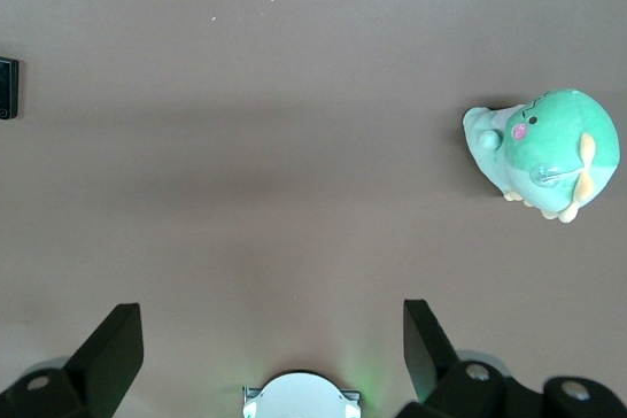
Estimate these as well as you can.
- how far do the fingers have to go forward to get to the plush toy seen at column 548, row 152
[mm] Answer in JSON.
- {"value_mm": 262}
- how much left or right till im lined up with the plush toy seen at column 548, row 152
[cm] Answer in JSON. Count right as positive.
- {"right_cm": 24.9}
